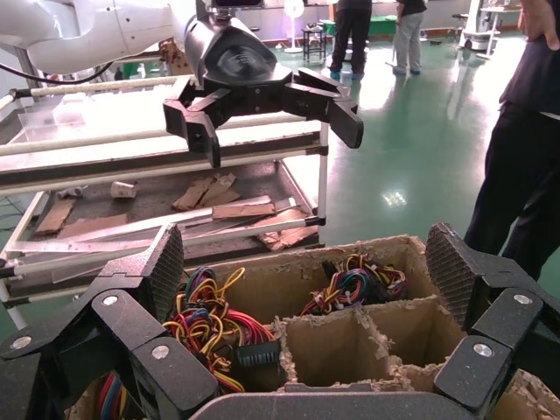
Tell me the distance from the camera to the surface at column 50, row 186.
Options: 175.5cm | 59.1cm | 101.8cm

101.8cm

Looking at this photo, would you say the surface at column 226, row 311 is nearer to the camera than the surface at column 558, row 116?
Options: No | Yes

Yes

distance camera the surface at column 114, row 104
Options: 76.1cm | 43.1cm | 134.5cm | 24.4cm

134.5cm

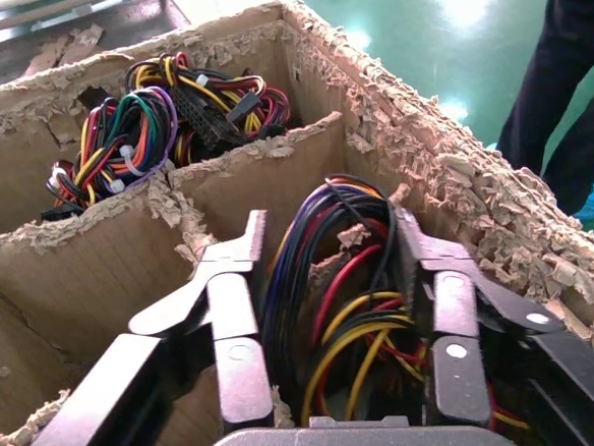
Tell me the distance from the camera to the surface at column 122, row 134.
Options: 19.7cm | 40.4cm

19.7cm

Looking at this photo, would you say the surface at column 162, row 174 is nearer to the camera than the surface at column 7, row 56?
Options: No | Yes

Yes

distance camera the surface at column 141, row 137
Options: 32.8cm | 19.1cm

19.1cm

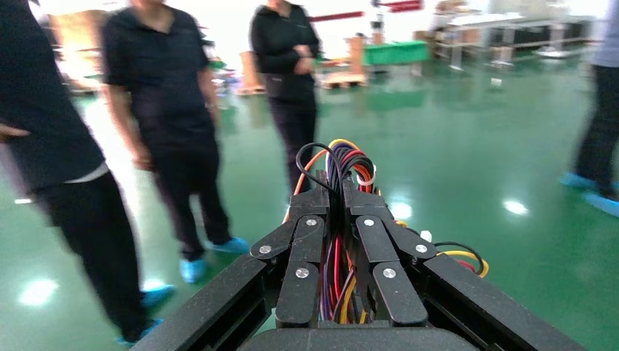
Tell me the distance from the camera to the surface at column 521, row 280.
Options: 165.9cm | 356.9cm

165.9cm

Looking at this photo, would you say the surface at column 583, row 256 is nearer to the camera than the surface at column 583, row 196?
Options: No | Yes

Yes

distance camera the surface at column 420, row 183
Options: 386.2cm | 265.9cm

265.9cm

